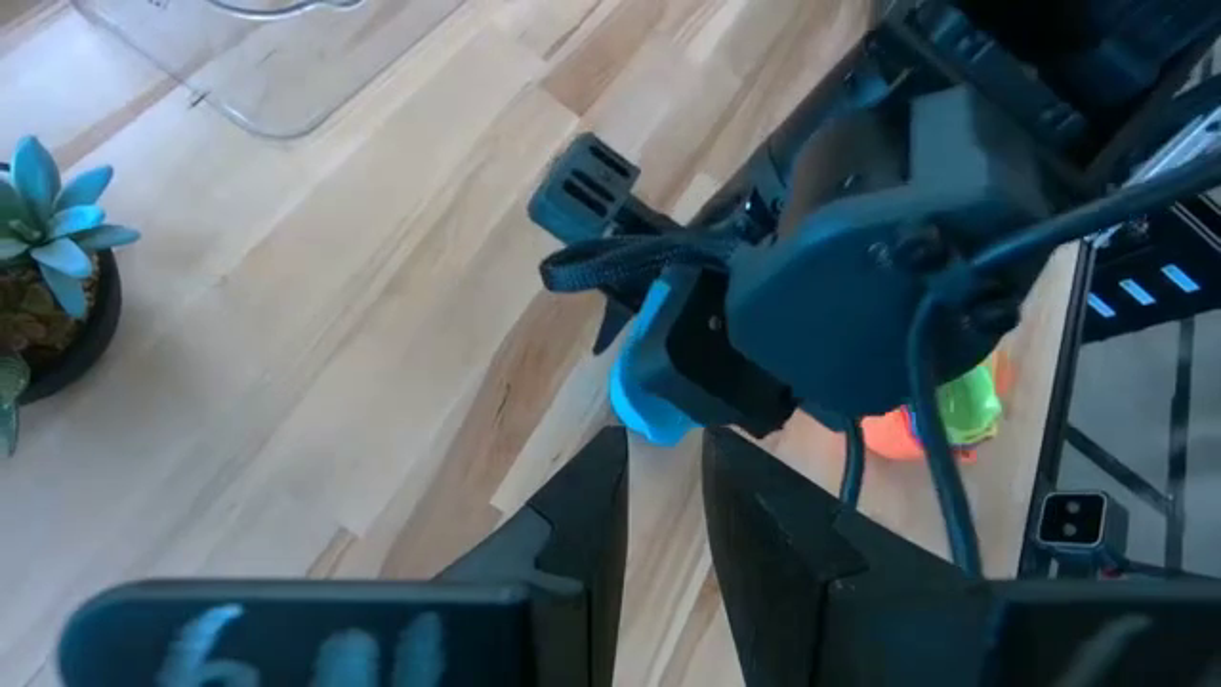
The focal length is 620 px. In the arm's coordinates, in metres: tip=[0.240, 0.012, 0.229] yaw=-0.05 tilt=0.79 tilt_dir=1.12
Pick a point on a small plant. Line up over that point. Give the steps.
Small plant: at (58, 229)
Going straight down, the gripper lands at: (467, 539)
Offset right in the image: about -0.167 m
Offset up in the image: about 0.096 m
Image right, in the arm's axes = (cos(yaw), sin(yaw)) = (cos(-0.05), sin(-0.05)) = (0.999, -0.050)
Image up, in the arm's axes = (-sin(yaw), cos(yaw)) = (0.050, 0.999)
Move = offset right * image right + offset up * image up = -0.167 * (0.999, -0.050) + 0.096 * (0.050, 0.999) = (-0.162, 0.104) m
New position = tip + move = (0.240, 0.012) + (-0.162, 0.104) = (0.078, 0.116) m
Length of the move = sqrt((-0.162)^2 + 0.104^2) = 0.193 m
Lined up already (within 0.02 m)? 0.193 >= 0.02, so no
